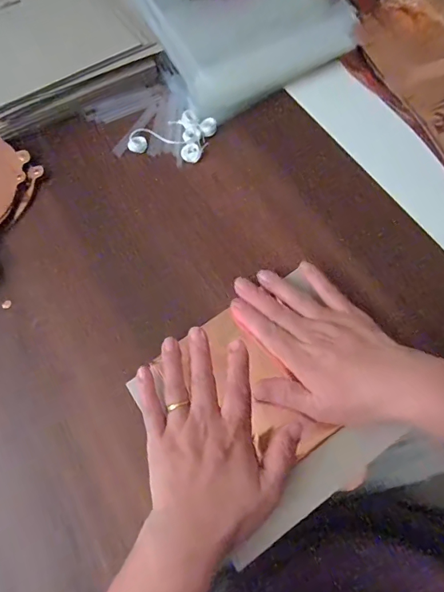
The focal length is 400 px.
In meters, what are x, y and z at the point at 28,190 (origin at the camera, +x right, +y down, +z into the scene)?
(-0.201, -0.109, 0.414)

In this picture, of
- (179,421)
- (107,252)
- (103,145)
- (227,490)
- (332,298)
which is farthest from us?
(103,145)

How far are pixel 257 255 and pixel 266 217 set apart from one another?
0.151 ft

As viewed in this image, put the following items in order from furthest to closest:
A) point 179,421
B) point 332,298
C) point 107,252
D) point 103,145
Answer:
point 103,145, point 107,252, point 332,298, point 179,421

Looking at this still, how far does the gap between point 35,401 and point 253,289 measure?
0.702ft

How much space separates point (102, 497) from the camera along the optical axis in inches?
12.20

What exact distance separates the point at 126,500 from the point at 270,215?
28.7 cm

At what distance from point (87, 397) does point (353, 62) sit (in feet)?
1.55

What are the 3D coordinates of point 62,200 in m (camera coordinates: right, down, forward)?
(-0.166, -0.099, 0.413)

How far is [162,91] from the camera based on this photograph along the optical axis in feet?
1.50

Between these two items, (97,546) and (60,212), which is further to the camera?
(60,212)

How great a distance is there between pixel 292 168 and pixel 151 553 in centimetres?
36.7

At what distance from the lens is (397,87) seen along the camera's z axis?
0.56 m

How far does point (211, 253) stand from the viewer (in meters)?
0.39

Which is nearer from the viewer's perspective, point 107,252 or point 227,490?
point 227,490

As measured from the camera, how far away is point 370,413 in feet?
0.97

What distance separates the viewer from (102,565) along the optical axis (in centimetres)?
29.2

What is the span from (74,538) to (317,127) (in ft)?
1.49

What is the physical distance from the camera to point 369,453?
1.039ft

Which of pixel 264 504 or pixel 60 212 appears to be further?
pixel 60 212

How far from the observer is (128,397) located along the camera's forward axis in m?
0.34

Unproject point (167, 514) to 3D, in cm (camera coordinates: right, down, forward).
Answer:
(-3.7, 14.7, 26.8)

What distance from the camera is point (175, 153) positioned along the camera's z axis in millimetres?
428
